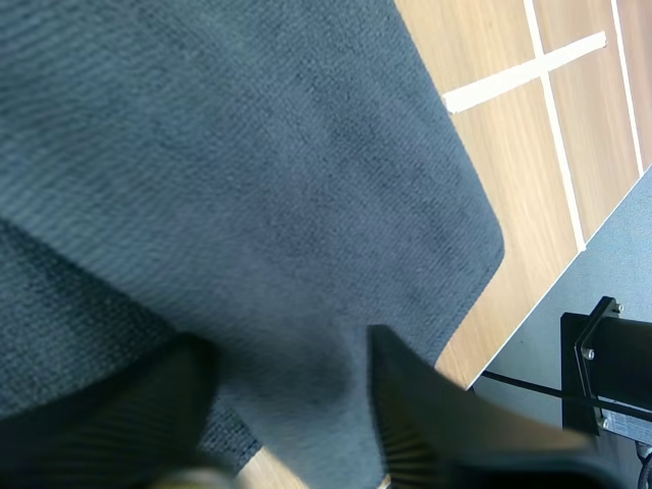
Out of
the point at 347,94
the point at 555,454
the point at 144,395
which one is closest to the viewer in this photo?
the point at 555,454

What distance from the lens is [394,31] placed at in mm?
162

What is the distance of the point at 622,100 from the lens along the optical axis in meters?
0.370

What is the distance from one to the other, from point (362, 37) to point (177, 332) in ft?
0.416

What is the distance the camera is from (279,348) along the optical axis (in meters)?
0.107

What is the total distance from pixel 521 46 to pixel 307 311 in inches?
9.51

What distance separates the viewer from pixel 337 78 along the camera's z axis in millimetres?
148

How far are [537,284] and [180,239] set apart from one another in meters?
0.248

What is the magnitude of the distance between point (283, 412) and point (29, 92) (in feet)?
0.308

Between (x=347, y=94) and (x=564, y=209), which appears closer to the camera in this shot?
(x=347, y=94)

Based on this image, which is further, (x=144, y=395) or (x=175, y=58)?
(x=175, y=58)

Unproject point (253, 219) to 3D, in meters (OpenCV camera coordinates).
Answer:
(-0.021, -0.006, 0.106)

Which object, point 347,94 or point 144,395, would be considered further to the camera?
point 347,94

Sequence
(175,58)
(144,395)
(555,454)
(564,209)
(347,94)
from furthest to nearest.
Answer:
(564,209) > (347,94) > (175,58) > (144,395) > (555,454)

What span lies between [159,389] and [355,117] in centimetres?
11.6

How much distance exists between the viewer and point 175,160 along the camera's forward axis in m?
0.093

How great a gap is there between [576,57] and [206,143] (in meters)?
0.327

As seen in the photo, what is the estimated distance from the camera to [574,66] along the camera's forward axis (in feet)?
1.001

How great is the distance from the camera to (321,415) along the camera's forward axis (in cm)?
11.2

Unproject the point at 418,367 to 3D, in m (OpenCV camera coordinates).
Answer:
(0.017, 0.025, 0.079)

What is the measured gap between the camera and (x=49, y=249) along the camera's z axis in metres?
0.083

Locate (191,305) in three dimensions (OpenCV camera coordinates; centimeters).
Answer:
(-3.4, 1.5, 9.5)

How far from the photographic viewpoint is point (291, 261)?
0.373 feet
